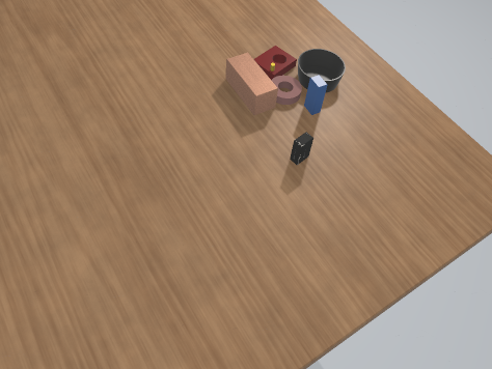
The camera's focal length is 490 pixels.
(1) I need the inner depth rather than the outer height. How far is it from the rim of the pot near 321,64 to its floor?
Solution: 1.6 inches
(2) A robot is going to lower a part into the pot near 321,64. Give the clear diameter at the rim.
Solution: 3.9 inches
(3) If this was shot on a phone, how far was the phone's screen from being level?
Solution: 35°
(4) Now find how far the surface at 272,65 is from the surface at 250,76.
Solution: 3.1 inches
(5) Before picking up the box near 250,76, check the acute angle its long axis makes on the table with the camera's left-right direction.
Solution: 60°
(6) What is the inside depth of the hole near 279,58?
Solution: 0.6 inches
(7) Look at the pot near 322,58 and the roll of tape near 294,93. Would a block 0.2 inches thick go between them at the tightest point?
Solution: yep
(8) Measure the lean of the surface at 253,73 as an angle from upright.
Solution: 90°
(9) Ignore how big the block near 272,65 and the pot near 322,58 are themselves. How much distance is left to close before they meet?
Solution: 0.5 inches
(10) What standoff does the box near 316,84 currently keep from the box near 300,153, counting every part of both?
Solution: 3.8 inches
